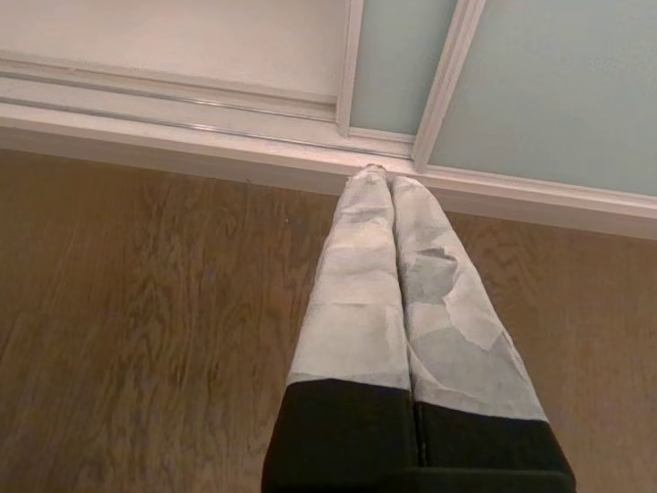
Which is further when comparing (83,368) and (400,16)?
(83,368)

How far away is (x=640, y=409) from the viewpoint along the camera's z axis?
70.0cm

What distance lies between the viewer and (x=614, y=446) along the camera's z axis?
0.682 metres

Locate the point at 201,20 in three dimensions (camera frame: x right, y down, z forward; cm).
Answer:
(-17.9, -31.7, 79.0)

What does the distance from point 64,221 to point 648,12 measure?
0.693 meters

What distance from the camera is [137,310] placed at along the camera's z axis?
27.88 inches

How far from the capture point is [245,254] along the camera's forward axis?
29.31 inches

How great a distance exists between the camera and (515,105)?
59.3 cm

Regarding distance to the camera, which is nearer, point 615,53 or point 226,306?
point 615,53

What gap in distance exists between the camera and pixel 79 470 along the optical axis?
2.084 ft

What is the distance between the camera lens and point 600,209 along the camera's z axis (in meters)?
0.732

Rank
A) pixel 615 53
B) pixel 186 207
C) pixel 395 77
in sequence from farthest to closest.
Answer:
pixel 186 207 > pixel 395 77 > pixel 615 53

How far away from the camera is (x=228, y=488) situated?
636mm

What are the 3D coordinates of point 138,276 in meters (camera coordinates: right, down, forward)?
(-0.239, 0.037, 0.725)

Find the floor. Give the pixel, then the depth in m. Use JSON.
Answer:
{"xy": [28, 301], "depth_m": 0.704}

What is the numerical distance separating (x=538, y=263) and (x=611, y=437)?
0.226 meters

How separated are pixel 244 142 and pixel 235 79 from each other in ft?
0.309

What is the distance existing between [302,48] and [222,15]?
0.411ft
